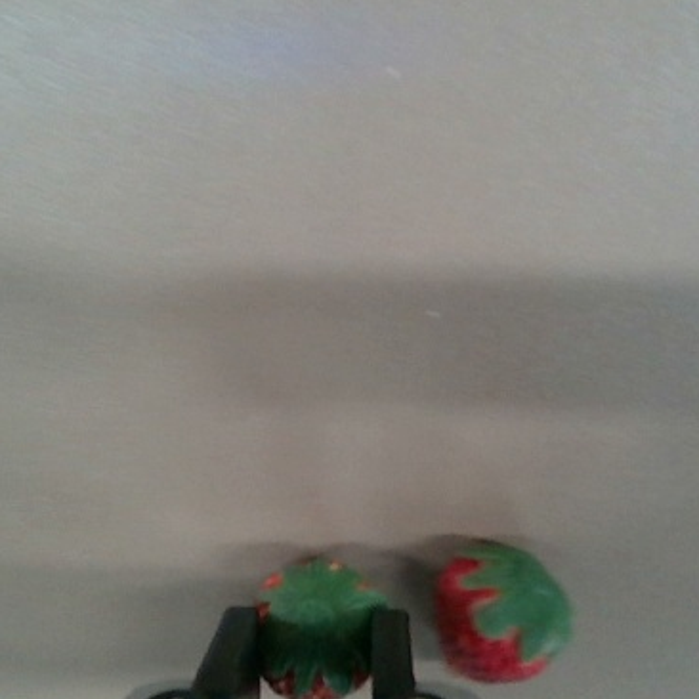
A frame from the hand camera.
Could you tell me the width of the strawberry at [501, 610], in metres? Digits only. 0.030
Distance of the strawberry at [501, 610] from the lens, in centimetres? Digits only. 16.0
